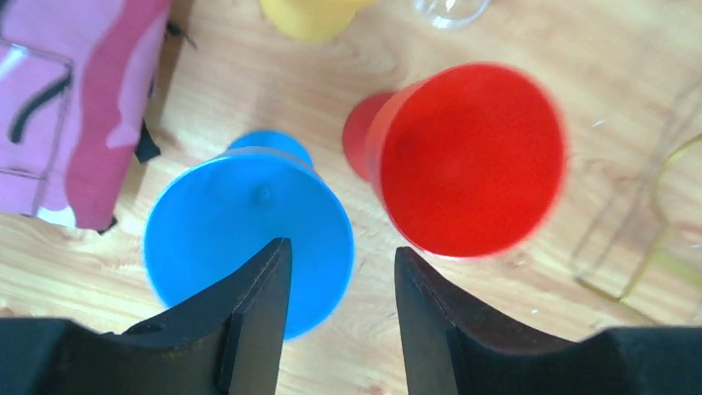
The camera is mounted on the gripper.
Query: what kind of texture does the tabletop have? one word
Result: woodgrain
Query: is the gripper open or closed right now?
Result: The gripper is open.
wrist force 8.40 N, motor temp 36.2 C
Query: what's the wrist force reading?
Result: 8.40 N
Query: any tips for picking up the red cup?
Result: grip the rim gently
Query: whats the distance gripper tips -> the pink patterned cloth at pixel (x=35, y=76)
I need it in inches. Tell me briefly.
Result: 8.3 inches in a straight line.
